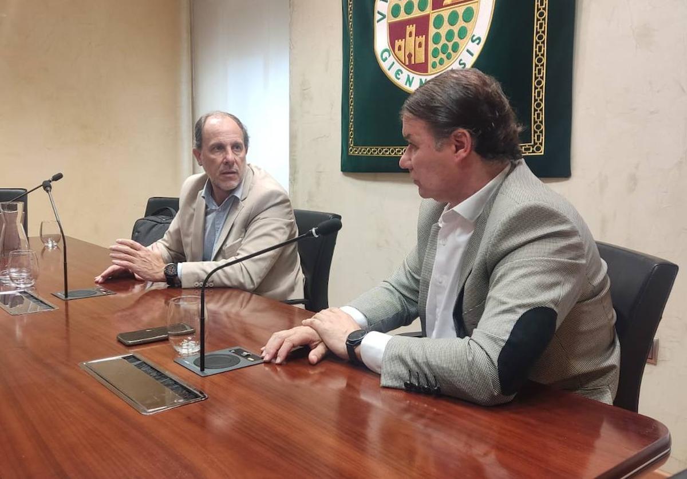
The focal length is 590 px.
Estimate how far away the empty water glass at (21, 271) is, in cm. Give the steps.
Edges: (22, 249), (22, 288)
Actual size parallel to the image plane ~ 12.1 cm
Apparent size = 288 - 249 = 39 px
Distance from the camera = focal length * actual size / apparent size = 590 * 12.1 / 39 = 183.1 cm
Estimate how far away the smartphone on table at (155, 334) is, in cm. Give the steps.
Edges: (118, 341), (193, 328)
Actual size parallel to the image plane ~ 17.5 cm
Apparent size = sqrt((193 - 118)**2 + (341 - 328)**2) = 76 px
Distance from the camera = focal length * actual size / apparent size = 590 * 17.5 / 76 = 135.9 cm
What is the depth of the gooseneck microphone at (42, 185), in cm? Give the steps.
Edges: (12, 201), (62, 174)
Actual size parallel to the image plane ~ 19.7 cm
Apparent size = sqrt((62 - 12)**2 + (201 - 174)**2) = 57 px
Distance from the camera = focal length * actual size / apparent size = 590 * 19.7 / 57 = 203.9 cm
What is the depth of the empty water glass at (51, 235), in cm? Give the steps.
Edges: (50, 220), (50, 250)
Actual size parallel to the image plane ~ 13.2 cm
Apparent size = 250 - 220 = 30 px
Distance from the camera = focal length * actual size / apparent size = 590 * 13.2 / 30 = 259.6 cm
